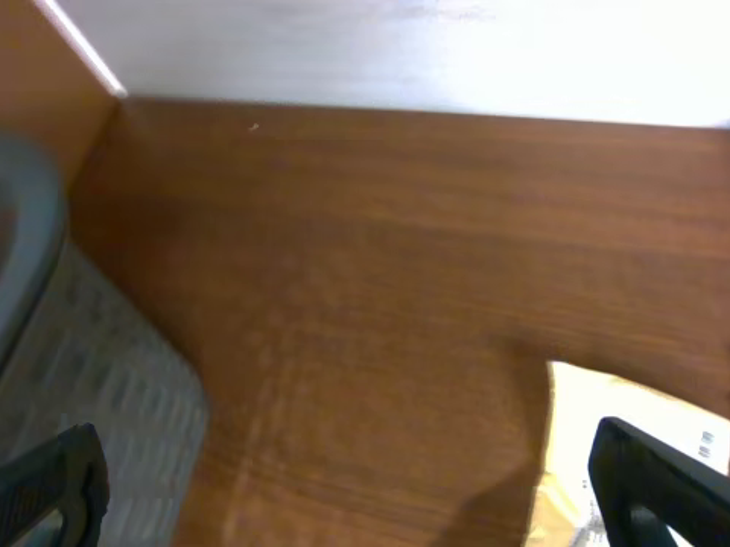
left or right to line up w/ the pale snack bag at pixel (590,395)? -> right
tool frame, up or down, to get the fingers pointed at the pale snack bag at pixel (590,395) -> down
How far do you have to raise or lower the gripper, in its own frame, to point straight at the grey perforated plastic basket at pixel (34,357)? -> down 5.7 cm
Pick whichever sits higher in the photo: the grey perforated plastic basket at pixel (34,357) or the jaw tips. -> the grey perforated plastic basket at pixel (34,357)
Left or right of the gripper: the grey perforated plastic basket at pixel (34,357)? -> left
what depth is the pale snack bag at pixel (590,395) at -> 35.4 cm
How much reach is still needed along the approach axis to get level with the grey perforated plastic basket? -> 10.8 cm
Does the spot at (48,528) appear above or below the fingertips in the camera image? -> below
